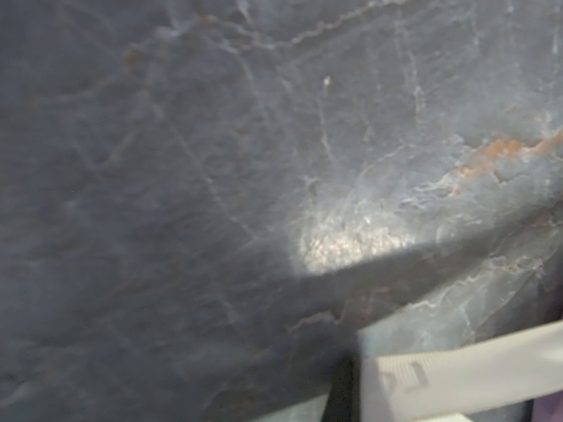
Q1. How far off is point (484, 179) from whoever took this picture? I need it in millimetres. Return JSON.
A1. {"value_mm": 83}

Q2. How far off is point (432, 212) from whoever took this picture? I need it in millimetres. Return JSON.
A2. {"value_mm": 83}

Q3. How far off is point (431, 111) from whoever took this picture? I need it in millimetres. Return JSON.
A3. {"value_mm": 72}

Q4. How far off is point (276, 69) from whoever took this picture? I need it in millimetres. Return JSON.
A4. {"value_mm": 63}

